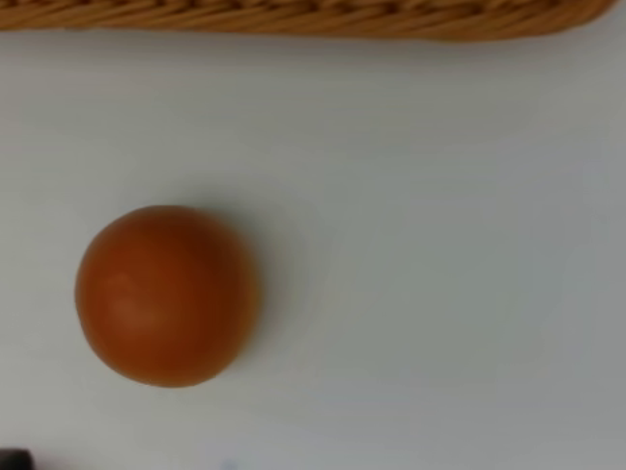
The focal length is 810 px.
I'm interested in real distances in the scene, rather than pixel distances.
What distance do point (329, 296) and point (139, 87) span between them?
11.7cm

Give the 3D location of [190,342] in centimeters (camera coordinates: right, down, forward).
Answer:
(-4.2, 3.6, 27.5)

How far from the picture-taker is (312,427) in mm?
313

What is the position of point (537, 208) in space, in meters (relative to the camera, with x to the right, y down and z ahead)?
(0.087, -0.010, 0.315)

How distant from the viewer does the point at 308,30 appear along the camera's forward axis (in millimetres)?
266

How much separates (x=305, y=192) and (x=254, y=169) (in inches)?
0.91

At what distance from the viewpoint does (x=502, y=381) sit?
308 mm

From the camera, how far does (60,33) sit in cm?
34.8

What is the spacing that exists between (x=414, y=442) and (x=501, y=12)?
0.517 ft

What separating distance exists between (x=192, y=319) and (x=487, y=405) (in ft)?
0.388

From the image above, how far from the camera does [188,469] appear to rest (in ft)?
1.040

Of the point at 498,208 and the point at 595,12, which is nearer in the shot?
the point at 595,12

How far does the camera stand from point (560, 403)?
304 mm

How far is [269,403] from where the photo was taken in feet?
1.039

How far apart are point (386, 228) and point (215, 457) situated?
11.2 centimetres

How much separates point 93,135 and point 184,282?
3.92 inches

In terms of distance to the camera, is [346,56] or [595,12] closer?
[595,12]

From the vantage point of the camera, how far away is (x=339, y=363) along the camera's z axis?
316 mm

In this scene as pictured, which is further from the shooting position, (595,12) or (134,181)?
(134,181)

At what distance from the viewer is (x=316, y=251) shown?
323 millimetres

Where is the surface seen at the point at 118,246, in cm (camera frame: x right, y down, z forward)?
(-6.7, 0.4, 28.0)
